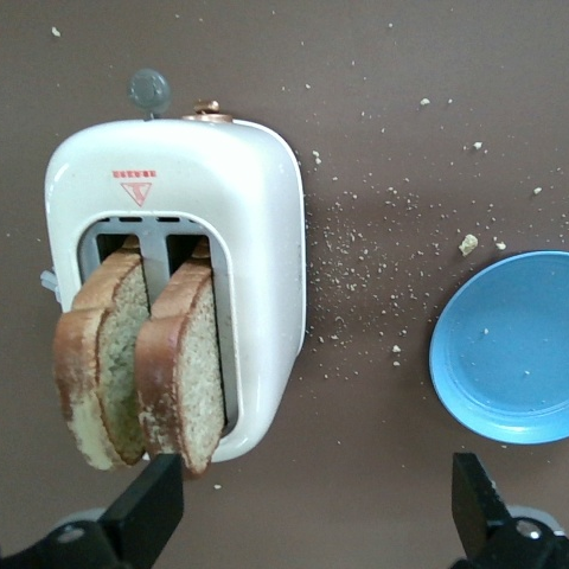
### If this photo were printed on thin paper and viewed from the back against a light, which side would the blue plate @ x=538, y=347 be on, right or left?
left

### Suppose a toy car drives from the blue plate @ x=538, y=347 straight to the photo's left side. Does it have to cross the middle of the photo?
yes

